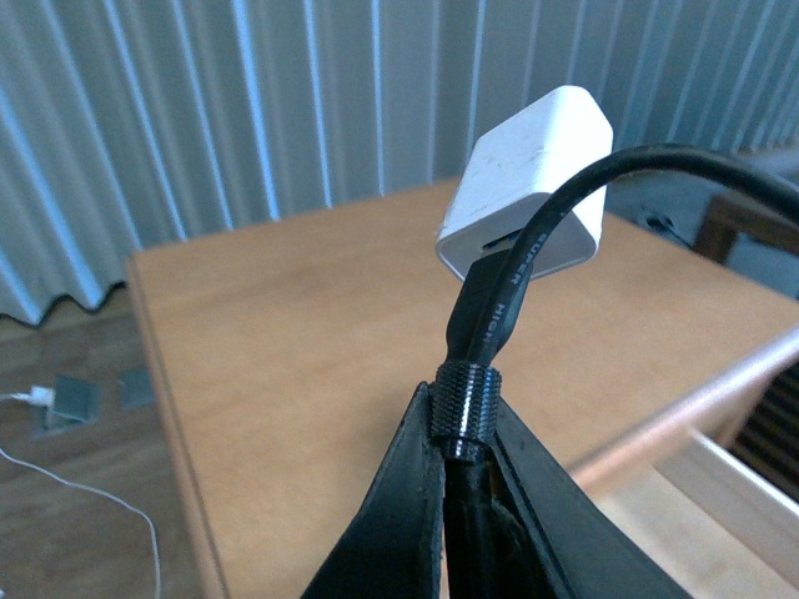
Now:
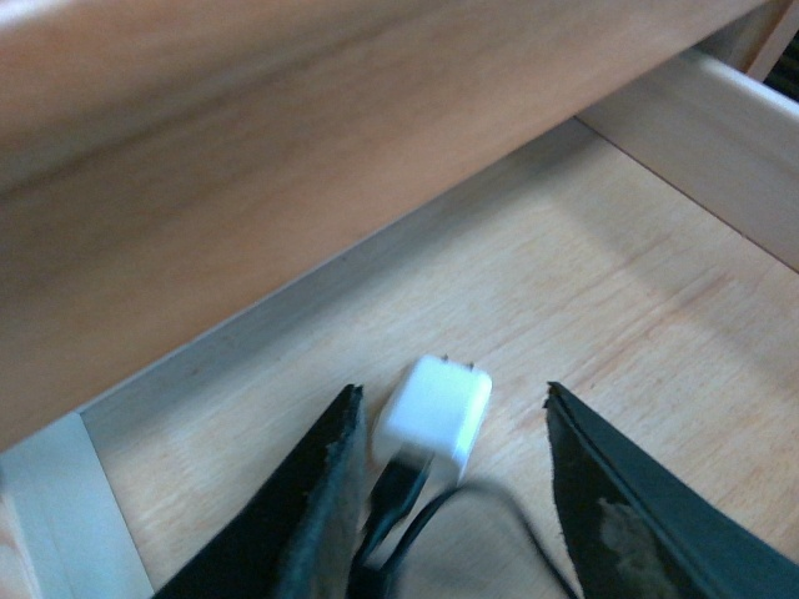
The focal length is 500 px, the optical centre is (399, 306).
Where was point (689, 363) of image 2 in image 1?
out of view
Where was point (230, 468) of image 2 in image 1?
out of view
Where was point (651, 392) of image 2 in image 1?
out of view
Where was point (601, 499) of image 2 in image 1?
on the gripper
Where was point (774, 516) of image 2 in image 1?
out of view
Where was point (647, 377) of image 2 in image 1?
out of view
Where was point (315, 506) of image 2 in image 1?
on the gripper
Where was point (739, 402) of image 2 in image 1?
out of view
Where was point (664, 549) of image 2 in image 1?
on the gripper
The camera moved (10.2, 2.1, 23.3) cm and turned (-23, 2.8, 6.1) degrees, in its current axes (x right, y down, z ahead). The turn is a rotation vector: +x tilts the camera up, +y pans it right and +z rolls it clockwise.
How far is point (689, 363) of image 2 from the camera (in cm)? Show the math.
Same point in image 1: out of view, so can't triangulate
Depth ~ 24.5 cm
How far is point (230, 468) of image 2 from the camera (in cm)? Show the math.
Same point in image 1: out of view, so can't triangulate
Depth ~ 22.3 cm
